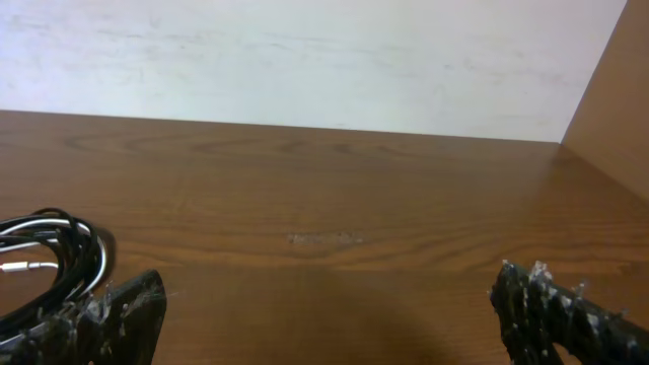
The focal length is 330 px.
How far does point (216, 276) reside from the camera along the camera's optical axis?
0.305 metres

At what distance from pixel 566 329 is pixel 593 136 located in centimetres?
69.6

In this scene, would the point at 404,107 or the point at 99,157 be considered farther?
the point at 404,107

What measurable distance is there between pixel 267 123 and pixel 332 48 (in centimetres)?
17.5

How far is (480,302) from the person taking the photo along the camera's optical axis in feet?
1.002

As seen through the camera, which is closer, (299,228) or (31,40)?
(299,228)

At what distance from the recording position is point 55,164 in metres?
0.436

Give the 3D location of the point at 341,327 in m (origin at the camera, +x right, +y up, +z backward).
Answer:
(0.016, -0.122, -0.272)

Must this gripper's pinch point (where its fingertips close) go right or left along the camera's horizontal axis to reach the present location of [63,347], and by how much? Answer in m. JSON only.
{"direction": "left", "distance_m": 0.047}

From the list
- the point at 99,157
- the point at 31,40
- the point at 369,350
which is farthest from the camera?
the point at 31,40

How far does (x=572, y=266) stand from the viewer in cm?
35.8

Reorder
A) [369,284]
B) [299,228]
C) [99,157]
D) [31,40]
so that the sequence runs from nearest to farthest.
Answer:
[369,284], [299,228], [99,157], [31,40]

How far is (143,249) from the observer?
325mm

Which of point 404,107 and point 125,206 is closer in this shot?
point 125,206

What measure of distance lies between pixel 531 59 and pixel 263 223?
21.56 inches

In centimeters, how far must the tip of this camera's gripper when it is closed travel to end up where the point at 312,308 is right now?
20.5

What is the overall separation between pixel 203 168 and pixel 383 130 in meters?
0.340

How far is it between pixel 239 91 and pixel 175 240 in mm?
320

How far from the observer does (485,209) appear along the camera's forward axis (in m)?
0.438

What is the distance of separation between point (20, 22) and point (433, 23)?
644mm

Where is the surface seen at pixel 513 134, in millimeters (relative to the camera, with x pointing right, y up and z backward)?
(382, 93, -650)

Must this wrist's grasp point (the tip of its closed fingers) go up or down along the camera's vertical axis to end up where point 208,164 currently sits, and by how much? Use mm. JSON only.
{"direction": "up", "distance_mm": 58}

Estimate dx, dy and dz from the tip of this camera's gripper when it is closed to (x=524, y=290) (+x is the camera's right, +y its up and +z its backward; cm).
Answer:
(5.2, 0.7, 1.2)

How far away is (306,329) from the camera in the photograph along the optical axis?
0.268 meters

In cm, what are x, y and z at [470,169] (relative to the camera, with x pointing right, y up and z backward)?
(24.0, 1.8, -53.0)

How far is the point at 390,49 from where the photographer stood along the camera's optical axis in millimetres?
552

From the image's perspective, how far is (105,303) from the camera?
72 mm
